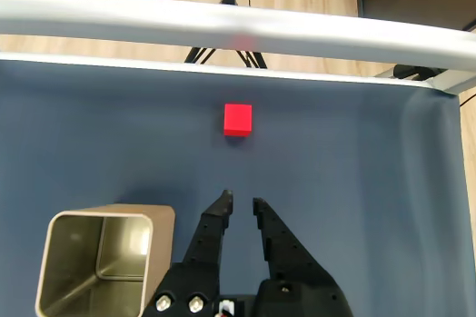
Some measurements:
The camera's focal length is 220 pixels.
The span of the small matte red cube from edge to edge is 1.2 inches.
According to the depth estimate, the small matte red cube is 9.9 inches from the camera.
